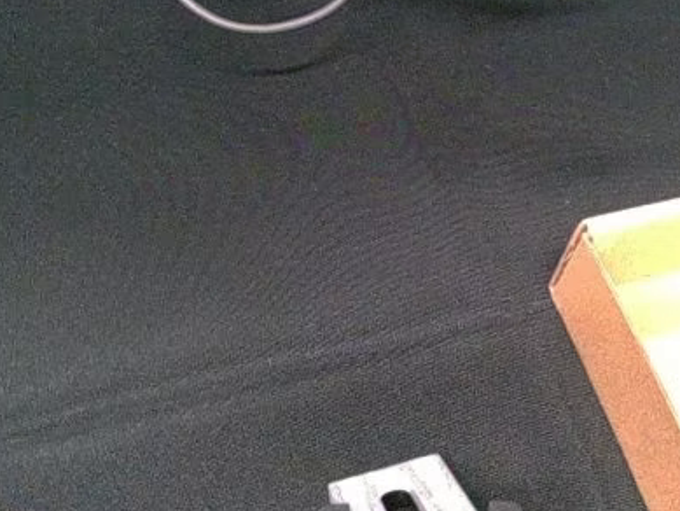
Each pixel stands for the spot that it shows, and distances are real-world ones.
pixel (x=287, y=2) ↔ pixel (x=324, y=76) distance: 4.7 cm
farther object (pixel (x=287, y=2) | pixel (x=168, y=300)): pixel (x=287, y=2)
viewer distance to pixel (x=180, y=415): 21.3 cm
pixel (x=411, y=315) distance from lens: 23.2 cm
nearest to cam (pixel (x=324, y=76)|pixel (x=278, y=420)): pixel (x=278, y=420)
d(pixel (x=180, y=415), pixel (x=168, y=300)): 4.1 cm
sensor-to-pixel (x=88, y=326) distance: 22.9 cm
